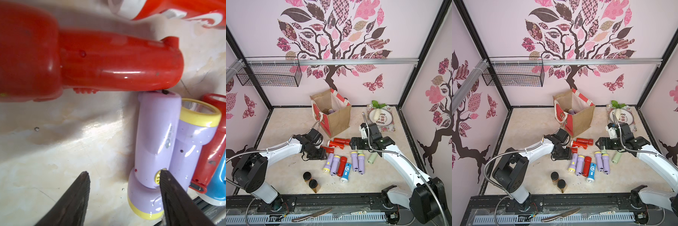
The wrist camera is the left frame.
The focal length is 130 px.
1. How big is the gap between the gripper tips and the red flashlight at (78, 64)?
0.081 m
